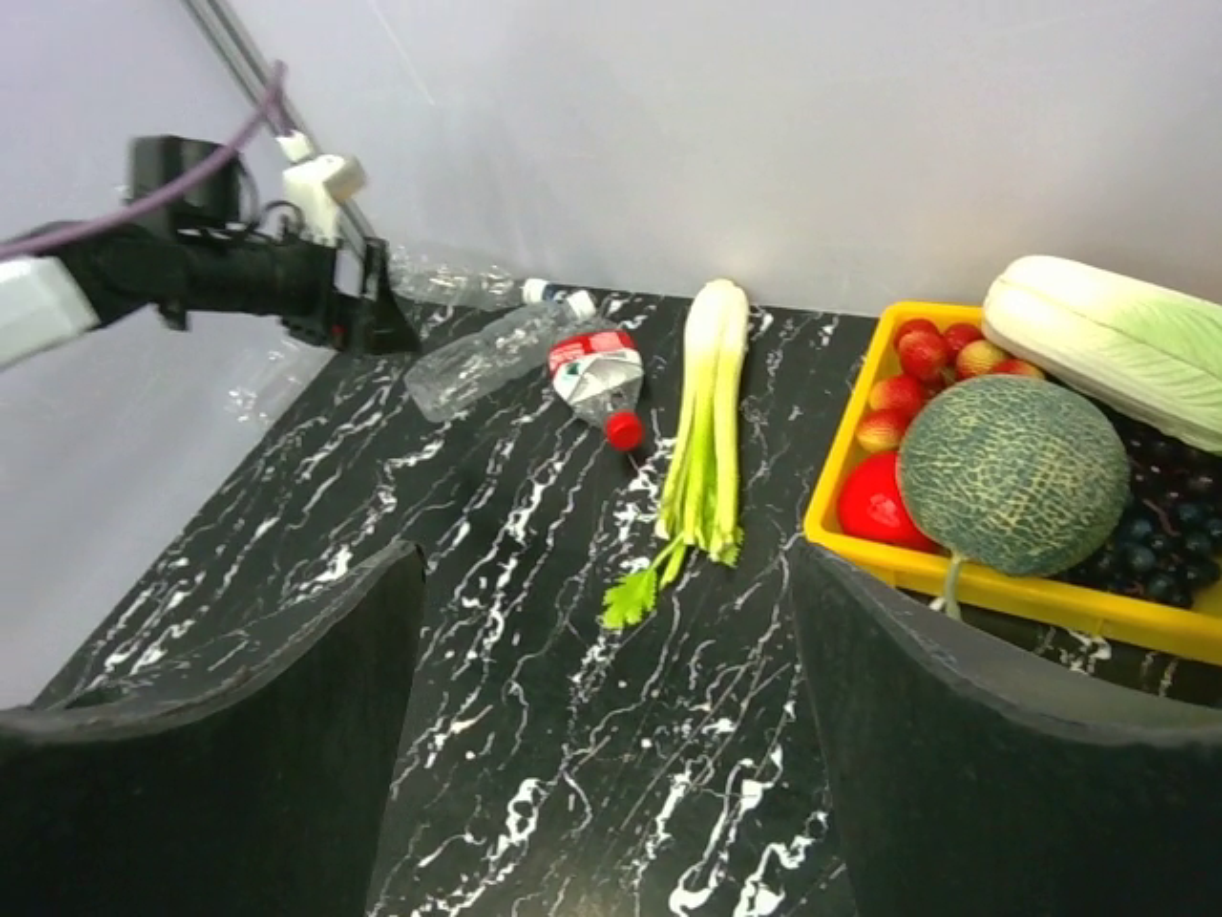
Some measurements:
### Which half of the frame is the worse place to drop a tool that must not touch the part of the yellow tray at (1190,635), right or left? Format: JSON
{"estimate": "right"}

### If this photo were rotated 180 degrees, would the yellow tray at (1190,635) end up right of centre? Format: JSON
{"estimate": "no"}

